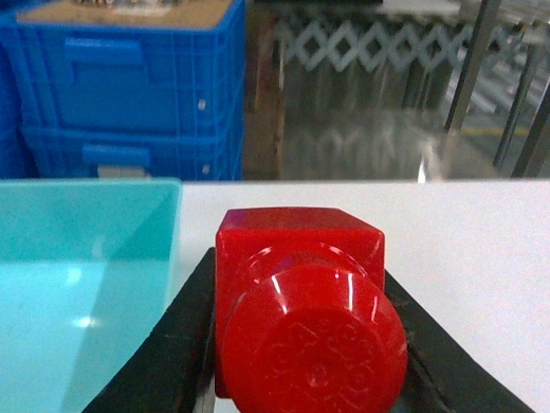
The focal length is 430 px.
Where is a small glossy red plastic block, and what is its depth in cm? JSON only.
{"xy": [311, 339], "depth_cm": 6.2}
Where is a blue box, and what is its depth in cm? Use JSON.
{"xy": [36, 283], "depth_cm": 43.5}
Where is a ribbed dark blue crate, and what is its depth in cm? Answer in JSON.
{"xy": [128, 79], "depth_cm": 59.6}
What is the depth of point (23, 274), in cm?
44.4
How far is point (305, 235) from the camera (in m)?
0.07
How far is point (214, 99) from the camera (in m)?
0.61
